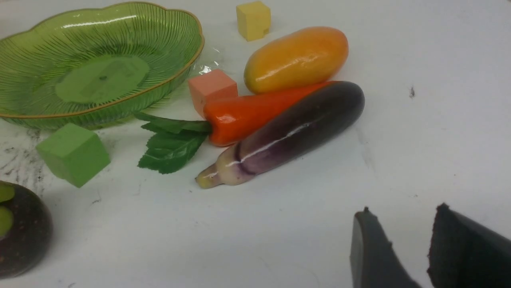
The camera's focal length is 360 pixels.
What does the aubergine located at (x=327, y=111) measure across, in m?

0.036 m

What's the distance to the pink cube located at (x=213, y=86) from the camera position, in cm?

34.3 cm

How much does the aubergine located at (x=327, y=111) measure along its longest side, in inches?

6.1 in

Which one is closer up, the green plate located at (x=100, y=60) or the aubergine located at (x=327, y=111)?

the aubergine

